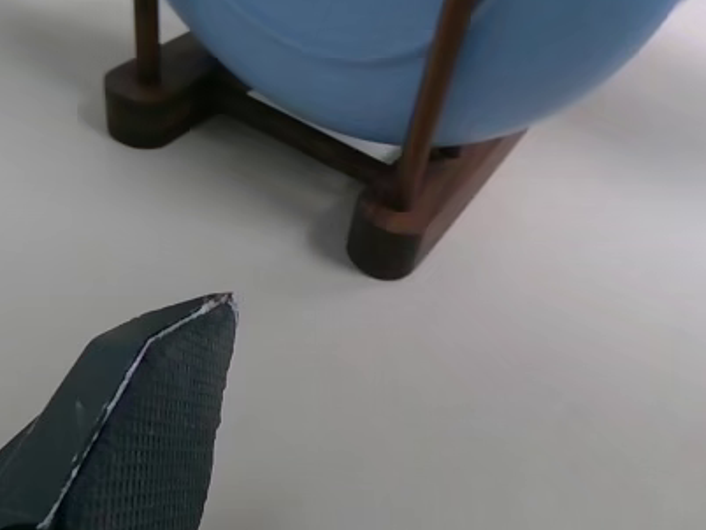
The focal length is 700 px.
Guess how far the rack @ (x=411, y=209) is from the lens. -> 19.1 cm.
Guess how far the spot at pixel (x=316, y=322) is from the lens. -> 18.0 cm.
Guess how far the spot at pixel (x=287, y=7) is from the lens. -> 17.7 cm.
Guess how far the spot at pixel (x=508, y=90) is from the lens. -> 16.9 cm.
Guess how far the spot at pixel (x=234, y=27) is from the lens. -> 19.0 cm.
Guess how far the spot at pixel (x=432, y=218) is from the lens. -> 19.0 cm.
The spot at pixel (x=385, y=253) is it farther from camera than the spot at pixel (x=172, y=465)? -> Yes.
